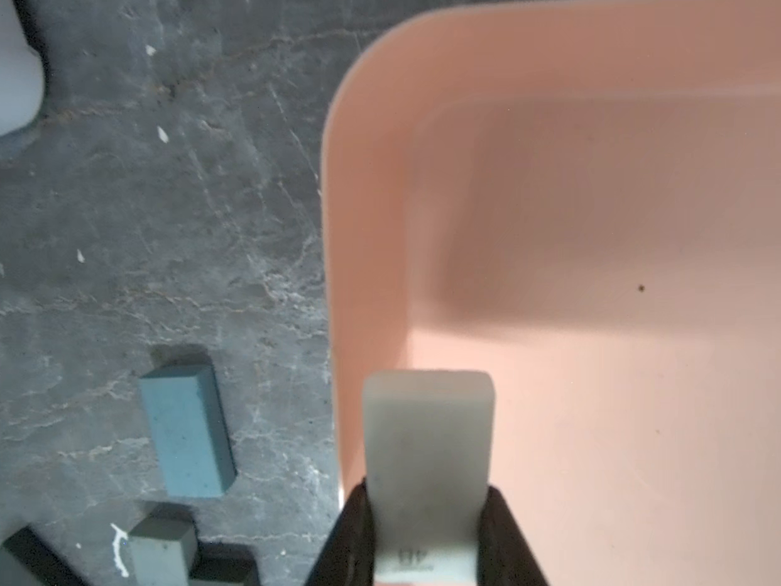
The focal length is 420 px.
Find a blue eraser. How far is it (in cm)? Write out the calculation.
Location: (179, 390)
Endpoints: (173, 366), (203, 497)
Size in the image = sqrt((203 - 173)^2 + (497 - 366)^2) = 134 px
Real size ≈ 4.7 cm
Depth = focal length * real size / size in the image = 420 * 4.7 / 134 = 14.7 cm
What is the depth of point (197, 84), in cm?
13.6
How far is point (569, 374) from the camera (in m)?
0.129
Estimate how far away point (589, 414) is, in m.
0.130
